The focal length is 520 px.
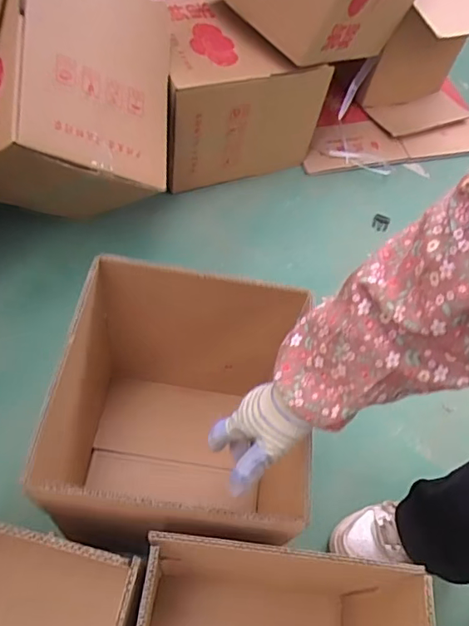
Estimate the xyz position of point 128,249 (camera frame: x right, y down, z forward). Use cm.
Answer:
(-22.5, -13.4, 109.2)

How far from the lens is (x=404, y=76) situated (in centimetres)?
139.4

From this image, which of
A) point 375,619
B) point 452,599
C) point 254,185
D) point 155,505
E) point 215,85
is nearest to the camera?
point 155,505

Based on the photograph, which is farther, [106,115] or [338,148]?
[338,148]

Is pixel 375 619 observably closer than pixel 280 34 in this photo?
Yes

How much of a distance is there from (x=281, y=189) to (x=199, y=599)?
914 mm

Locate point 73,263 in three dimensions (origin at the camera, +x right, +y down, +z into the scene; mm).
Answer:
(-333, -101, 1065)

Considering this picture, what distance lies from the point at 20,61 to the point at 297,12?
57.6 cm

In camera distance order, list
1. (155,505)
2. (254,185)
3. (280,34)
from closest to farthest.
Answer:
(155,505)
(280,34)
(254,185)

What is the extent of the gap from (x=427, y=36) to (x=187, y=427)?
3.835 feet

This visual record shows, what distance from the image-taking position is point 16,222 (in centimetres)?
102.2

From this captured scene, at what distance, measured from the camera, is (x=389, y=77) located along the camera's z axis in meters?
1.381

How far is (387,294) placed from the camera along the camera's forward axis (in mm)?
364

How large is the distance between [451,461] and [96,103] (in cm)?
88.6

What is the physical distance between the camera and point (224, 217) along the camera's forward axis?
47.54 inches

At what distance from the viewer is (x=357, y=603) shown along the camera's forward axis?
75.6 centimetres

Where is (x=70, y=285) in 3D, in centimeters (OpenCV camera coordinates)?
(-33.9, -5.7, 106.5)

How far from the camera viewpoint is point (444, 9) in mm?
1184

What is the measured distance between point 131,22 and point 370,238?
705mm

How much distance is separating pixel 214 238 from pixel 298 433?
2.537 ft

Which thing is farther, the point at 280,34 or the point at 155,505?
the point at 280,34

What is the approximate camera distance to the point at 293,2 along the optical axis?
3.372 ft

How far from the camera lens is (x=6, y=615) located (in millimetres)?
744
